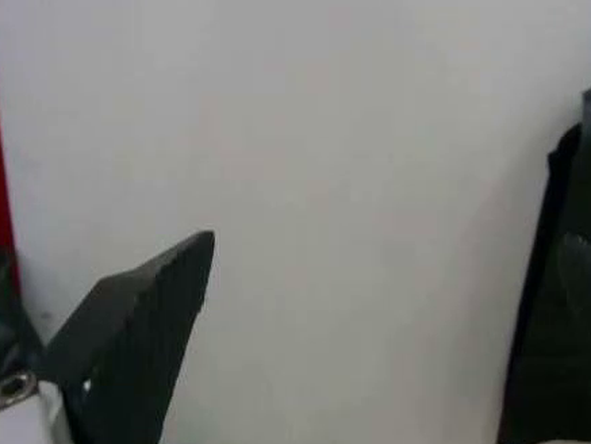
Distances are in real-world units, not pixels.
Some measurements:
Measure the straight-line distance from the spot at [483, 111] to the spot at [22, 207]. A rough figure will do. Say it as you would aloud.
fifty-five centimetres
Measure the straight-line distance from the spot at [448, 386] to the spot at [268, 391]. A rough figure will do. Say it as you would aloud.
twenty-three centimetres
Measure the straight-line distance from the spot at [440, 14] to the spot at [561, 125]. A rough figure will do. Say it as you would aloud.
fifteen centimetres
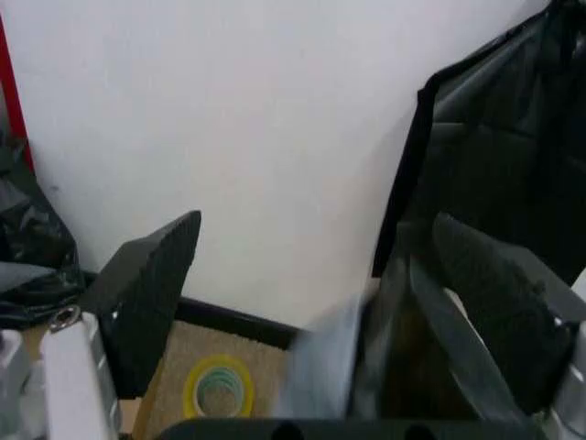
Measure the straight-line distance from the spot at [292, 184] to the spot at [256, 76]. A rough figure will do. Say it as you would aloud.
fourteen centimetres
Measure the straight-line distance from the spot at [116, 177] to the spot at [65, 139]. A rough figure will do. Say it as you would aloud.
nine centimetres
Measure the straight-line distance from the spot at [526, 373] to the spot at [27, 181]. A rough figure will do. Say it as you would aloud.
sixty-six centimetres
